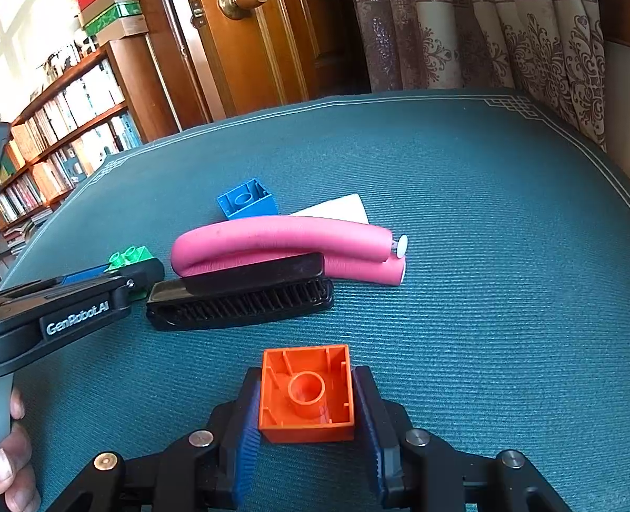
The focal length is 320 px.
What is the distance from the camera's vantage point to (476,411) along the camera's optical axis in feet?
0.326

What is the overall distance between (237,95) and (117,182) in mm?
276

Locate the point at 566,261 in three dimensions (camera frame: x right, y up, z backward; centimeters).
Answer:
(13.9, 0.2, -13.9)

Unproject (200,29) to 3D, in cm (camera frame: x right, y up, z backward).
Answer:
(-20.0, 42.0, -45.5)

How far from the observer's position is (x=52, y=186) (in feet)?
4.129

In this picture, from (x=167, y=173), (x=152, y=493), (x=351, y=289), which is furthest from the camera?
(x=167, y=173)

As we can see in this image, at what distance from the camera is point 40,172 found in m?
1.181

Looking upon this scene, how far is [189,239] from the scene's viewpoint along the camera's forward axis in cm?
14.6

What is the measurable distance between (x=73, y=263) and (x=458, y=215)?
34.1 cm

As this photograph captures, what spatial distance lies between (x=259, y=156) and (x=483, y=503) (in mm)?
325

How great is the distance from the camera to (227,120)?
470 millimetres

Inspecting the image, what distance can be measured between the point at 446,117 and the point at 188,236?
302mm

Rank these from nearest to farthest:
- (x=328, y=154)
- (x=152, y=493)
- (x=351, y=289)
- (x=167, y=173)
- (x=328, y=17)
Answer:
(x=152, y=493), (x=351, y=289), (x=328, y=154), (x=167, y=173), (x=328, y=17)

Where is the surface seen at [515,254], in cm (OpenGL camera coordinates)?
(10.9, 0.4, -15.2)

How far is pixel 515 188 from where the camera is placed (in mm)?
196

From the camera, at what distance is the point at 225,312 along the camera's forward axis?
0.493 ft

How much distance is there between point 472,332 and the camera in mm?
125

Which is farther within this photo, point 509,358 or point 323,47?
point 323,47

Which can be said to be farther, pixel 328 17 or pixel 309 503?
pixel 328 17

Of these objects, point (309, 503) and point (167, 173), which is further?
point (167, 173)

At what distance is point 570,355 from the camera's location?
102 mm

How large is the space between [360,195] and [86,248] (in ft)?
0.911

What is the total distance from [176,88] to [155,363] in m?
1.334
